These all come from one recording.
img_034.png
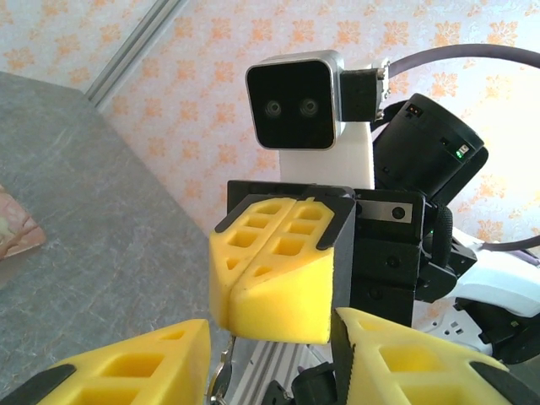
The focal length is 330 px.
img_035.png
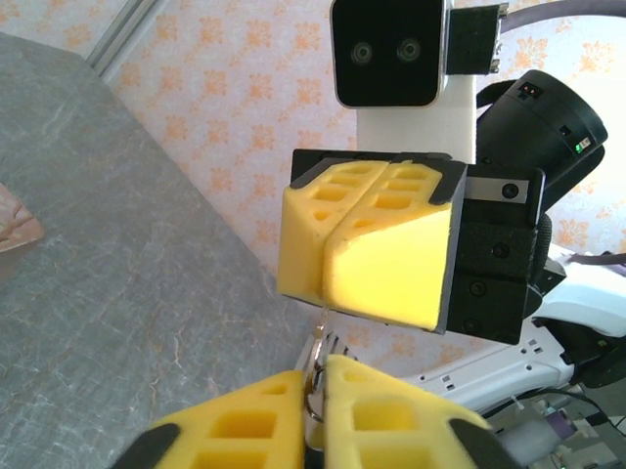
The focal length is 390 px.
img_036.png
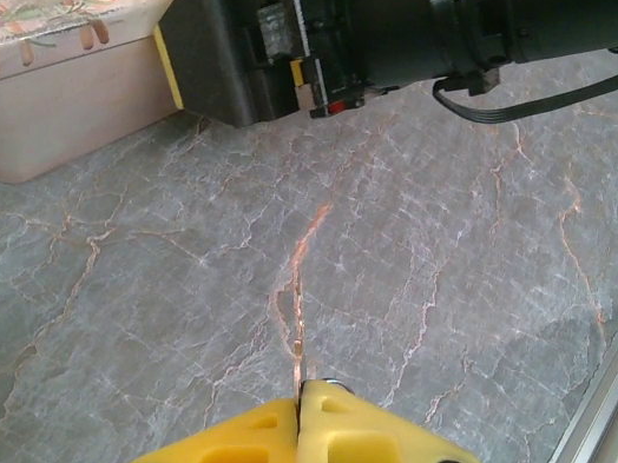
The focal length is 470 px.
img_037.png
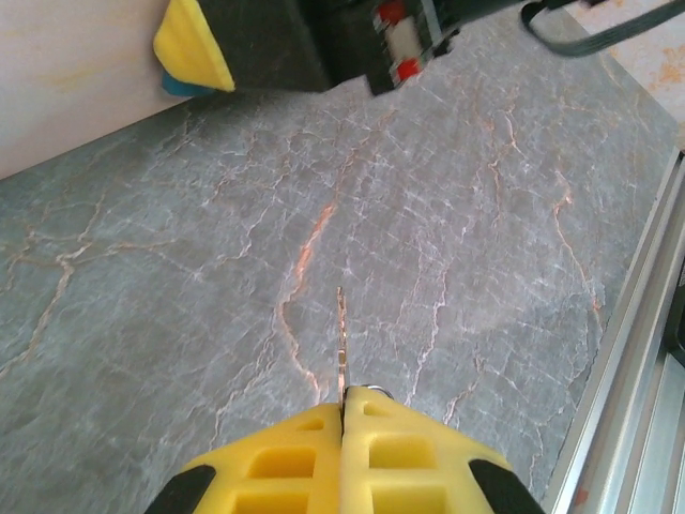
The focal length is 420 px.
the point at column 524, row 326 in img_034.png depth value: 0.378 m
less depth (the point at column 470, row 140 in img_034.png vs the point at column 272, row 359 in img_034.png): The point at column 470, row 140 in img_034.png
